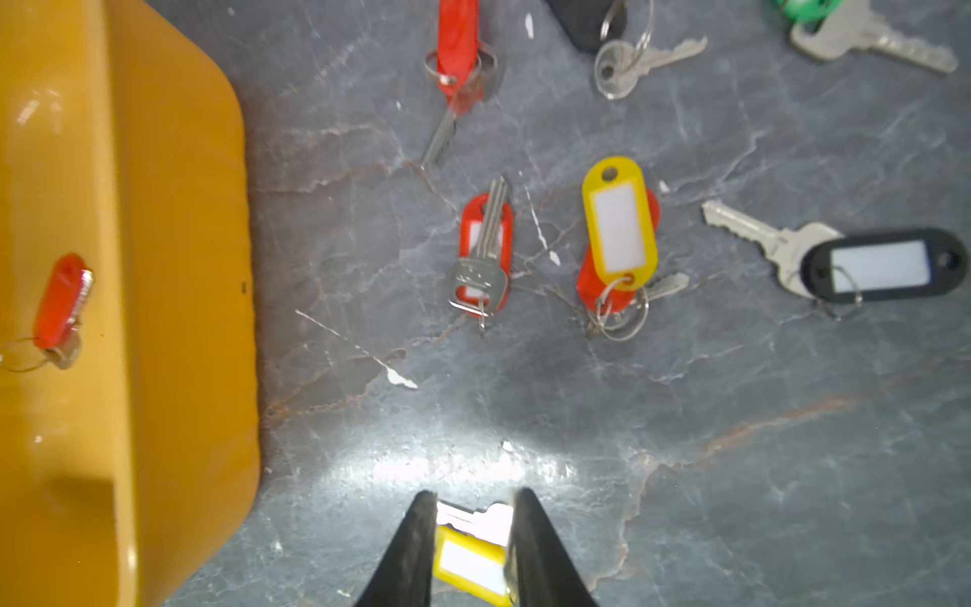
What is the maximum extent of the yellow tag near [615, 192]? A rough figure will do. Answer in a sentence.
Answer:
It comes to about 50 millimeters.
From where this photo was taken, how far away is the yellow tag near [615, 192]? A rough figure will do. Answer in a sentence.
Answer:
It's about 131 millimeters away.
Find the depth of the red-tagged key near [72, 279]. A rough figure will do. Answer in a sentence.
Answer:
The camera is 177 millimeters from the red-tagged key near [72, 279].
